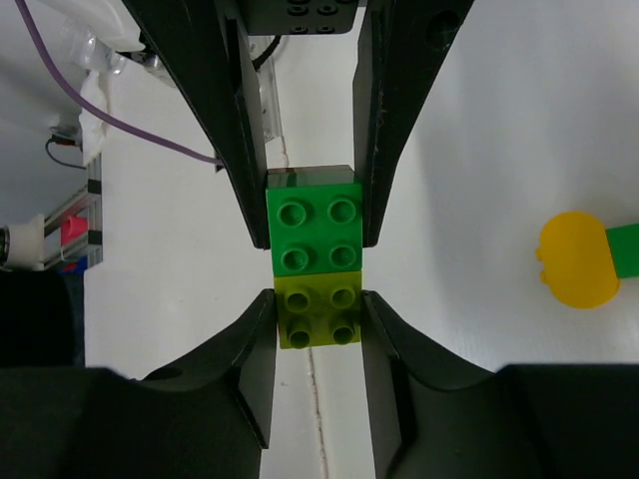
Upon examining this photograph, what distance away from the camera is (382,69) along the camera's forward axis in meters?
0.10

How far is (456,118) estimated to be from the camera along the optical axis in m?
0.34

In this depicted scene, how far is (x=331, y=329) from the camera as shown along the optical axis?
0.14 metres

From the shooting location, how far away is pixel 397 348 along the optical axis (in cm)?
9.0

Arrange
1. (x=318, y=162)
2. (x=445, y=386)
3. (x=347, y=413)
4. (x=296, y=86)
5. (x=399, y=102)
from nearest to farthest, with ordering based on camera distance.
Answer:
(x=445, y=386)
(x=399, y=102)
(x=347, y=413)
(x=318, y=162)
(x=296, y=86)

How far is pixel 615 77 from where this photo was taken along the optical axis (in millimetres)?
268

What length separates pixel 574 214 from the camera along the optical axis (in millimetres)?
253

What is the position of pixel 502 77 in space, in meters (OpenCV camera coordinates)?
(0.143, -0.136, 0.316)

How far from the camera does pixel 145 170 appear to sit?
2.245 ft

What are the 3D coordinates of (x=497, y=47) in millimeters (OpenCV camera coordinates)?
(141, -162, 320)

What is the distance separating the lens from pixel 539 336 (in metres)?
0.28

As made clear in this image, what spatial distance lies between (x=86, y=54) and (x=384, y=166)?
0.84m

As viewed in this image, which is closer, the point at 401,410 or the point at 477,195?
the point at 401,410

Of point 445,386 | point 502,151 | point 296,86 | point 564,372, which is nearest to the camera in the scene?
point 564,372

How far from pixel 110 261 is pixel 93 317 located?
0.416 ft

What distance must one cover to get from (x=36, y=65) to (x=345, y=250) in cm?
119.7

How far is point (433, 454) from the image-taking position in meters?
0.06

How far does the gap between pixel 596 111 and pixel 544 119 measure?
0.107 ft

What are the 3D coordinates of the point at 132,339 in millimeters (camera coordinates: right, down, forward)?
(-333, 164, 668)

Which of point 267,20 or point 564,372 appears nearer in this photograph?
point 564,372

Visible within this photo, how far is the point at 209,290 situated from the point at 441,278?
1.077 feet

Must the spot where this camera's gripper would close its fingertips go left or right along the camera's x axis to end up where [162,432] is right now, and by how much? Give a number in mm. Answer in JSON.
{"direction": "left", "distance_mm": 18}

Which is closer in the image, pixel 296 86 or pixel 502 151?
pixel 502 151

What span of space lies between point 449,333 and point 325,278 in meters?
0.23

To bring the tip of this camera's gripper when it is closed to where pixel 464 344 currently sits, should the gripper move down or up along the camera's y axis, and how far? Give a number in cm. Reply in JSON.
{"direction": "down", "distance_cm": 6.0}

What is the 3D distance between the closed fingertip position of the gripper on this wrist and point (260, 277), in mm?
334

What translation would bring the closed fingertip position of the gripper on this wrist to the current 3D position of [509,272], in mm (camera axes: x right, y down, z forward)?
(144, 1, 153)
